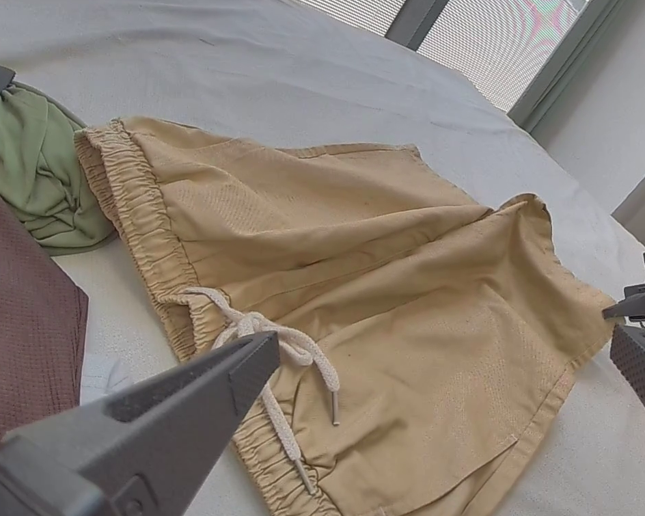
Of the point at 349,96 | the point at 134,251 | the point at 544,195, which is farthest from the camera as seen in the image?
the point at 544,195

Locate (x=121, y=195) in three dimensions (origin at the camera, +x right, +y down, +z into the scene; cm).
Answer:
(-12.4, -3.1, 21.2)

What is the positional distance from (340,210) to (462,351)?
0.174 meters

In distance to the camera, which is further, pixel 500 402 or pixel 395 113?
pixel 395 113

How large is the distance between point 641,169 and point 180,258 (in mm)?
2142

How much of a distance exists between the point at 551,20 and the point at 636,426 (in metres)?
1.993

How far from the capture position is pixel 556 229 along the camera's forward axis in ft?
1.935

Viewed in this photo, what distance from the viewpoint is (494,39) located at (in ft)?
4.477

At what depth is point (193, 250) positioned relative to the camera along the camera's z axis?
0.750ft

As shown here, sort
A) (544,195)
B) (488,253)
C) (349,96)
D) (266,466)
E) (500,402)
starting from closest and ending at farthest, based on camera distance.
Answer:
(266,466) → (500,402) → (488,253) → (349,96) → (544,195)

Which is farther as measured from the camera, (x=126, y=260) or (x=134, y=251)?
(x=126, y=260)

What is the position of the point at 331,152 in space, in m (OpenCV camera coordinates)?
(0.008, -0.131, 0.438)

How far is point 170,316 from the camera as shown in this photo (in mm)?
226

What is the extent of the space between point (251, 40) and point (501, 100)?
5.677ft

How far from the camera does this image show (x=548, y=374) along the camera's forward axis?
10.94 inches

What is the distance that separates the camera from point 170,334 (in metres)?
0.224

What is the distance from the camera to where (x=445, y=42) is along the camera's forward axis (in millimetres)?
1323

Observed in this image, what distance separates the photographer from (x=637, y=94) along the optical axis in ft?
4.126

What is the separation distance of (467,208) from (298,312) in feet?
0.724

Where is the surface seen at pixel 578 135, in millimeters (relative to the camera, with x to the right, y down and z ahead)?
(1457, -655, 1590)

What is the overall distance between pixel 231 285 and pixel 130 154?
10.4cm

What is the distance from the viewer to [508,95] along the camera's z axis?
5.640 ft

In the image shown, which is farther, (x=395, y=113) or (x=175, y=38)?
(x=395, y=113)
